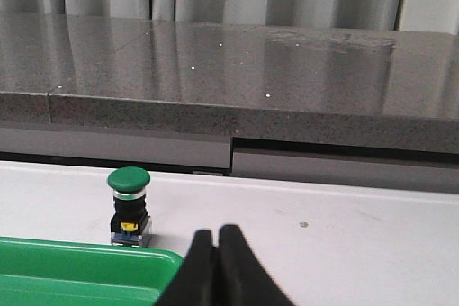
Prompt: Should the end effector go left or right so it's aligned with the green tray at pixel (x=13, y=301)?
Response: left

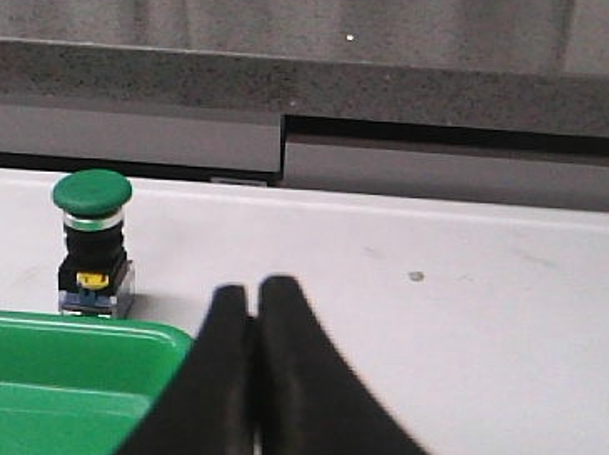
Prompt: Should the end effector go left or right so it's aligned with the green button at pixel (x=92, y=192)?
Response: left

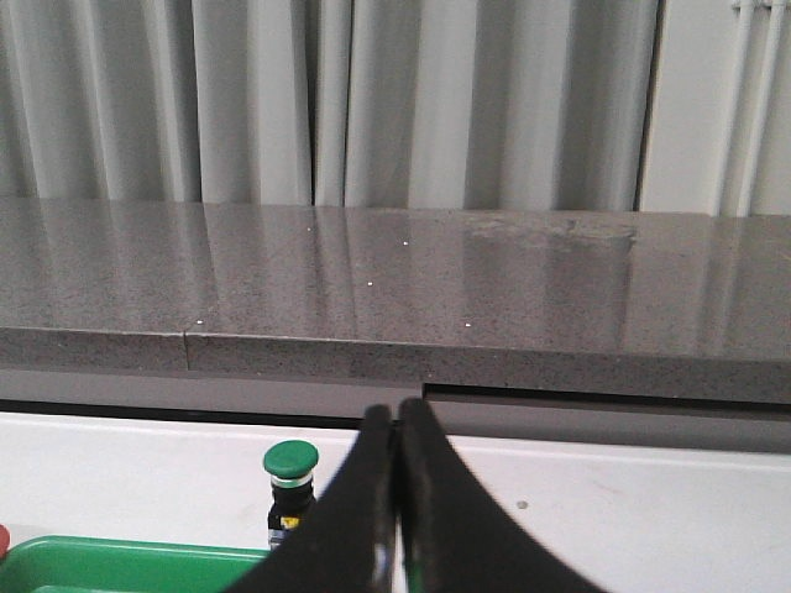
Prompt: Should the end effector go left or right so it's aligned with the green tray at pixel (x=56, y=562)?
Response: left

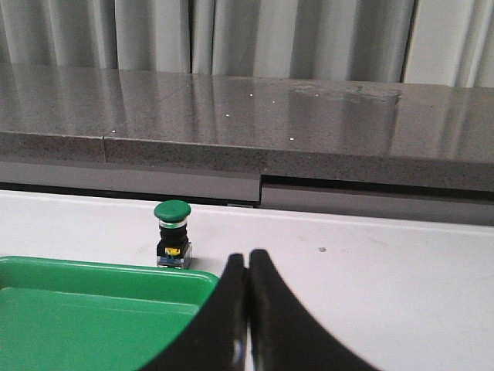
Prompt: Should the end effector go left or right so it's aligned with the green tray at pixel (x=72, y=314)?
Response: left

